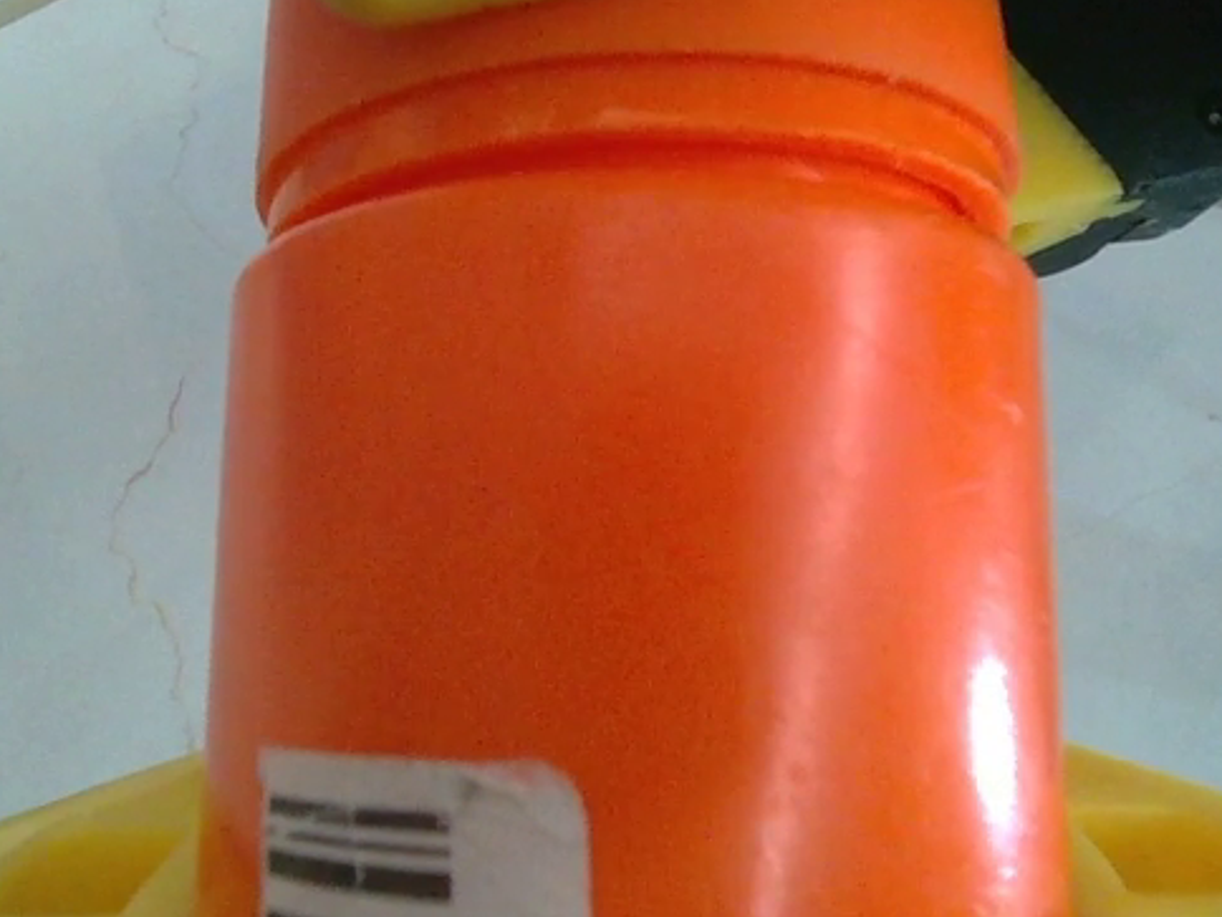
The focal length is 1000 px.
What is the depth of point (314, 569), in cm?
5.5
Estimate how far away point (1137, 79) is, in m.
0.10
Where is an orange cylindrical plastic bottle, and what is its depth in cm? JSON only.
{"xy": [640, 461], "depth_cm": 5.0}
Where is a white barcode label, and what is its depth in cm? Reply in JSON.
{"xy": [425, 882], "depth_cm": 5.0}
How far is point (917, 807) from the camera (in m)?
0.05
